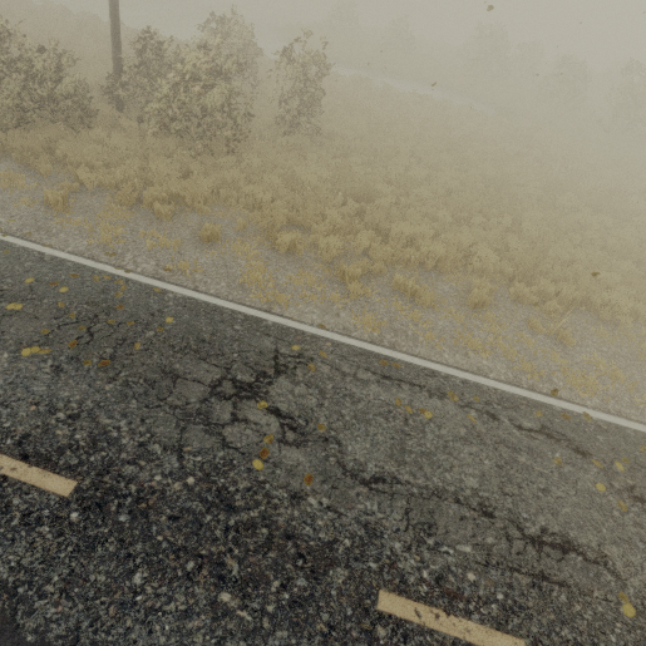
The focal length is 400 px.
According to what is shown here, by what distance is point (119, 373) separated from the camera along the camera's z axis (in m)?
5.59

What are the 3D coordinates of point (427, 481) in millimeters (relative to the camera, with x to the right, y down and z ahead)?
(1331, 2028, 5314)

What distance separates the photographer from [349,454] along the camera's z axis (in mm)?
5368

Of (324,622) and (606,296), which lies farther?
(606,296)

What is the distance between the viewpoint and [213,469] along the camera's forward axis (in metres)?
4.87

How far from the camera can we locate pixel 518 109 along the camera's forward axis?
76.7ft

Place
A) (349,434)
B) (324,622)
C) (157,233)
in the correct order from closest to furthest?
(324,622), (349,434), (157,233)

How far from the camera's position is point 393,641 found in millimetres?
4033

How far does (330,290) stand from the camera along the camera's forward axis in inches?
323

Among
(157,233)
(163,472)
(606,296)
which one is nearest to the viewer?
(163,472)

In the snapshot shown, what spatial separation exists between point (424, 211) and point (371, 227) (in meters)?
1.94

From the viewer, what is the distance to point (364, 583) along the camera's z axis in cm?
433

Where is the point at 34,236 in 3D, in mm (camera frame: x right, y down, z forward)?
(-5738, -1725, 7686)

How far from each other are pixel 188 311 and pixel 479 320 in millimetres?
5730

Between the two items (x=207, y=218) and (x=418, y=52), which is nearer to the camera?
(x=207, y=218)

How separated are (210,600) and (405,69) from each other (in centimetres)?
2954

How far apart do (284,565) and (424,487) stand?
1995 mm

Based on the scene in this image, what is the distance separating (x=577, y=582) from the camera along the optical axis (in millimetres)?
4772

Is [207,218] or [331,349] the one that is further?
[207,218]

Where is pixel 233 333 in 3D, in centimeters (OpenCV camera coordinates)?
(-149, 16, 661)

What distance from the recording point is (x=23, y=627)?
356 cm

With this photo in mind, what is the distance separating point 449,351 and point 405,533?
3590mm

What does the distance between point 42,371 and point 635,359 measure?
34.6 feet
